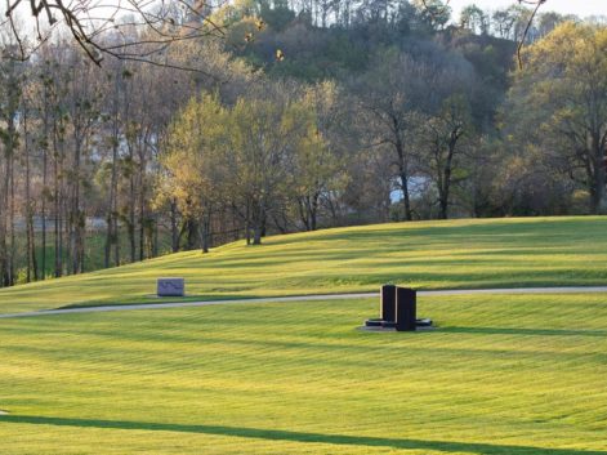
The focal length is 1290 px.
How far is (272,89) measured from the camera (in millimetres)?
72483

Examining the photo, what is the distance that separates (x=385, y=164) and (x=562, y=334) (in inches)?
1910

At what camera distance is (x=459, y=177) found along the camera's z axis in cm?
7459

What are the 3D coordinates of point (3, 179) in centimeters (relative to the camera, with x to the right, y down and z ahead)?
(-1622, -258, 6944)

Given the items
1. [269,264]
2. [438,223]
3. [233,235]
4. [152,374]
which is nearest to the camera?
[152,374]

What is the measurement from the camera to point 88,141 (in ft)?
235

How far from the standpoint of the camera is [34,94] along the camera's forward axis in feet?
231

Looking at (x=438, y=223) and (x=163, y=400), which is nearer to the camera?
(x=163, y=400)

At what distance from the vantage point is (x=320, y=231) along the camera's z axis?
216 feet

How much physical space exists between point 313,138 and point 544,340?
39.0m

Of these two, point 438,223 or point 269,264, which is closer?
point 269,264

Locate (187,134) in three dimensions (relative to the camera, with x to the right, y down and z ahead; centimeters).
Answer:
(-568, -455, 6331)

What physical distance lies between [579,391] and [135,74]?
5678cm

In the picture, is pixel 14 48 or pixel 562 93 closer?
pixel 14 48

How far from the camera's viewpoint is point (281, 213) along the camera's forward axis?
241 ft

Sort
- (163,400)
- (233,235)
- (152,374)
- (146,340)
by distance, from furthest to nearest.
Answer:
(233,235), (146,340), (152,374), (163,400)

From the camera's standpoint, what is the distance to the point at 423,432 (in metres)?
13.4

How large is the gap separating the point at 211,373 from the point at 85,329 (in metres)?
9.44

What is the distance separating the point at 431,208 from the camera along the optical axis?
7736cm

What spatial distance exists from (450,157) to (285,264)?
26.6 m

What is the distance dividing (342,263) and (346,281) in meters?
6.45

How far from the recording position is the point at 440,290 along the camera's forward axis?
3458cm

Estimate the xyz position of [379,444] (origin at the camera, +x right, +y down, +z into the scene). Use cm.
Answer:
(71, 202, 1211)
